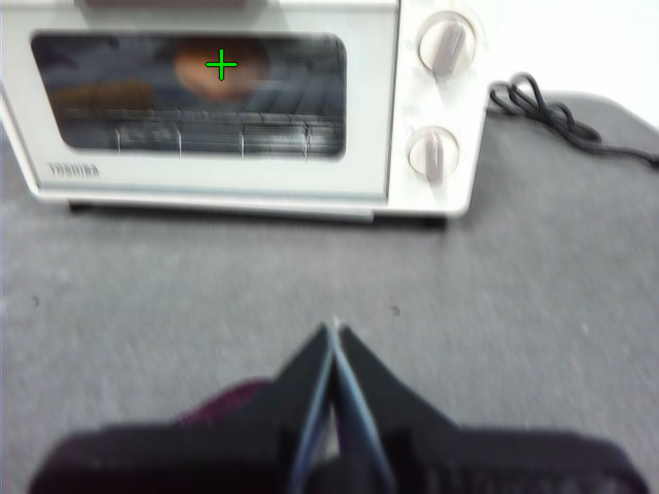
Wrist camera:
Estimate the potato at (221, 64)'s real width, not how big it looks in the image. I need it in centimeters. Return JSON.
{"value_cm": 4.4}
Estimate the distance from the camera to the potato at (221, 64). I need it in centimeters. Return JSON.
{"value_cm": 32.7}
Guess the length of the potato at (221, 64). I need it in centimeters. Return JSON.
{"value_cm": 6.5}
